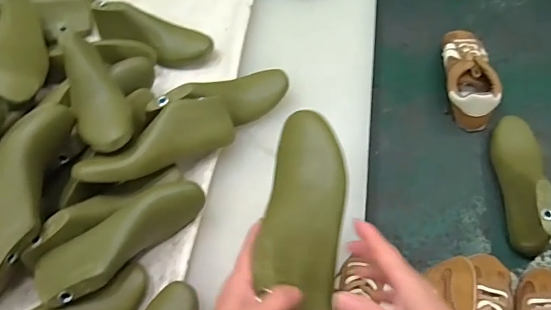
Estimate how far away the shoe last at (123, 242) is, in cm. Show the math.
Edge pixels: (38, 292), (202, 190)
True size parallel to the image plane ≈ 25.5 cm
Size in the image = √((202 - 38)² + (292 - 190)²) = 193 px
Focal length ≈ 430 px
Distance = focal length × true size / size in the image = 430 × 25.5 / 193 = 56.8 cm
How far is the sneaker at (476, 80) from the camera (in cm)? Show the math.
Edge pixels: (460, 30), (483, 129)
True size parallel to the image plane ≈ 18.0 cm
Size in the image = √((483 - 460)² + (129 - 30)²) = 102 px
Distance = focal length × true size / size in the image = 430 × 18.0 / 102 = 75.9 cm
